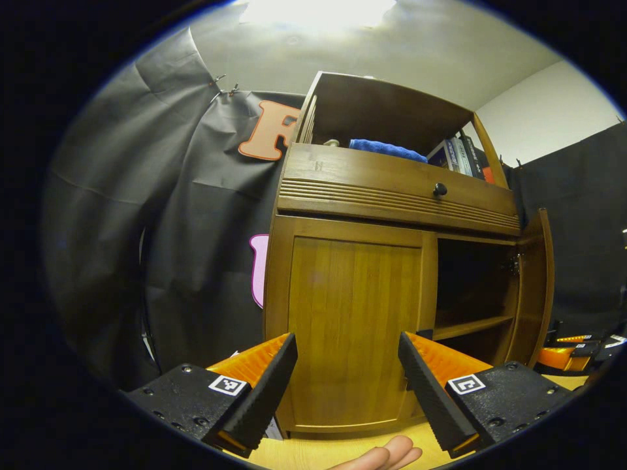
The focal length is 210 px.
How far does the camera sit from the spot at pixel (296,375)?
~250 mm
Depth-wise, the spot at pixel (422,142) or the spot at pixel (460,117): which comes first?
the spot at pixel (460,117)
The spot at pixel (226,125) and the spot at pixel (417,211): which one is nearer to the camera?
the spot at pixel (417,211)
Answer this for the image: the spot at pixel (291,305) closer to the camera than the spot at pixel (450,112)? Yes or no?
yes
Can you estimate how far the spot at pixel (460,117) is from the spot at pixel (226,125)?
~871 mm
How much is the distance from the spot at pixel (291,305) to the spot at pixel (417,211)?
~258 mm
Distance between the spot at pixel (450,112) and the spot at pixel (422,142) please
~198 mm
